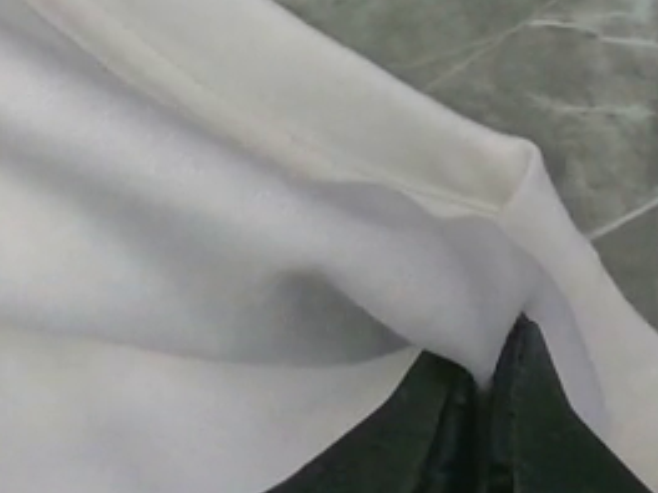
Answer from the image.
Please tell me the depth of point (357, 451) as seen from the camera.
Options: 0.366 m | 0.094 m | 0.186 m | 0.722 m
0.094 m
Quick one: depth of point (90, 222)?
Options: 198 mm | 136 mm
198 mm
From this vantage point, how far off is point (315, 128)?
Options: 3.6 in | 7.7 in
7.7 in
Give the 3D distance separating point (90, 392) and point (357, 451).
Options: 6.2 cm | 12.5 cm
12.5 cm
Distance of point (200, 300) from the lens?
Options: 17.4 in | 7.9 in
7.9 in
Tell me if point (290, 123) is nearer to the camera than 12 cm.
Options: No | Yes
No
